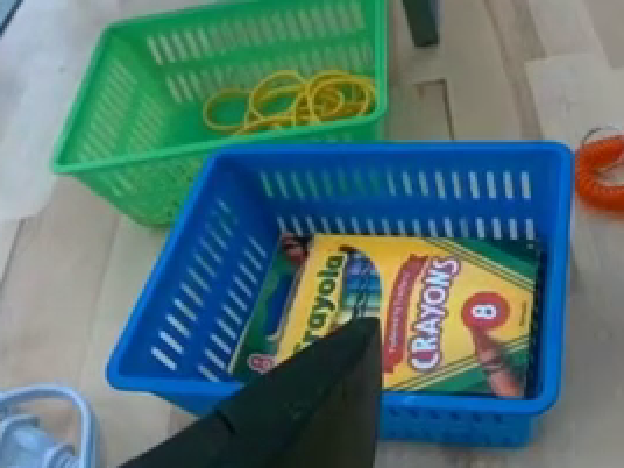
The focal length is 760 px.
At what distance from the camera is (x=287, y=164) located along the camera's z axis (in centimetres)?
32.3

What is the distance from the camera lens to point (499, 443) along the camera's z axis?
0.259 meters

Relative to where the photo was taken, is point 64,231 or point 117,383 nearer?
point 117,383

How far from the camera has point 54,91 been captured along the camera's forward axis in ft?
1.663

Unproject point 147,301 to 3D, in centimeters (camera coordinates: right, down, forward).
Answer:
(-5.7, 2.4, 29.0)

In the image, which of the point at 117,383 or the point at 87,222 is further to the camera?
the point at 87,222

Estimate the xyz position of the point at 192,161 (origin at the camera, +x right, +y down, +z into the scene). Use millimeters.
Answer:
(-50, -32, 346)

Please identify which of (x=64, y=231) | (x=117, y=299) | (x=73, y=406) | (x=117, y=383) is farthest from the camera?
(x=64, y=231)

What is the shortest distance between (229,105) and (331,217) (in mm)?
130

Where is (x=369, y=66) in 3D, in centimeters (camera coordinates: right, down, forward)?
(3.2, -9.2, 41.5)

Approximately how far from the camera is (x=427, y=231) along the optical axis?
32.2cm

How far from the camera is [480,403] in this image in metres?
0.221

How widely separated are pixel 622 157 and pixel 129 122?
0.250 meters

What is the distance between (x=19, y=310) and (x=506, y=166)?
0.241 metres

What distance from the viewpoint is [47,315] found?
1.252 feet

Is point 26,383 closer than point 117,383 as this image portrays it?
No

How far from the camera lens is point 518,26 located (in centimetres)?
41.9

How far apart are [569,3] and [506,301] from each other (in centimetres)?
22.8

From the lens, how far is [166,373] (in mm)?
292

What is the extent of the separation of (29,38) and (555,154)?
0.413 m

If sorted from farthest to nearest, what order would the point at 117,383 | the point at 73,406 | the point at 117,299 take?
the point at 117,299, the point at 73,406, the point at 117,383

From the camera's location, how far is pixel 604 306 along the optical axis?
0.291 meters

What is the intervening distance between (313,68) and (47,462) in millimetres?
232
